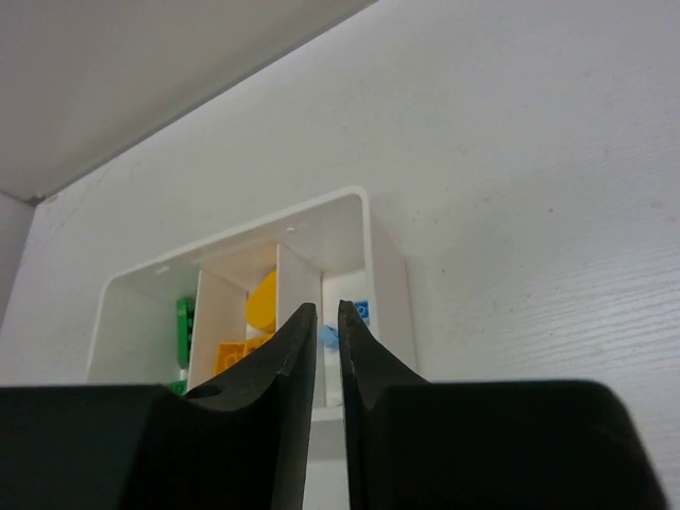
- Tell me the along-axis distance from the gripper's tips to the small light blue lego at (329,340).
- 80 mm
